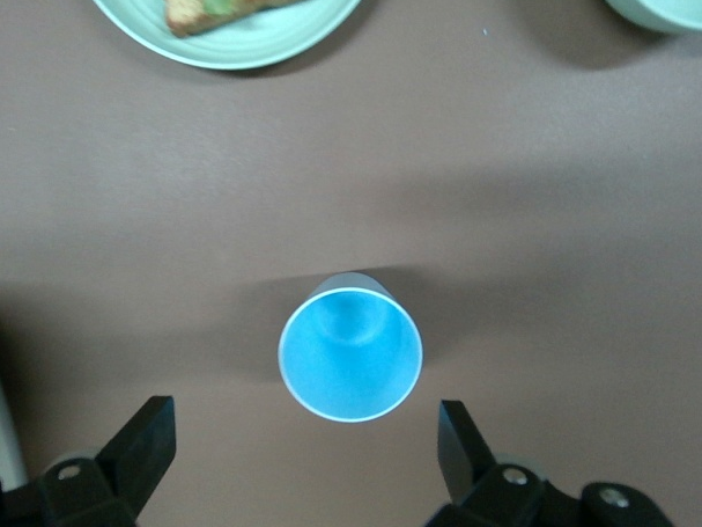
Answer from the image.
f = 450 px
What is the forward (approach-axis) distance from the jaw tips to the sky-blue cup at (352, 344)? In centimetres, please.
About 15.9 cm
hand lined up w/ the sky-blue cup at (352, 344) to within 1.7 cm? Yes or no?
No
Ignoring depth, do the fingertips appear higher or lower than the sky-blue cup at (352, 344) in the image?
Lower
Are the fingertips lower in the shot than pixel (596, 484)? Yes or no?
No
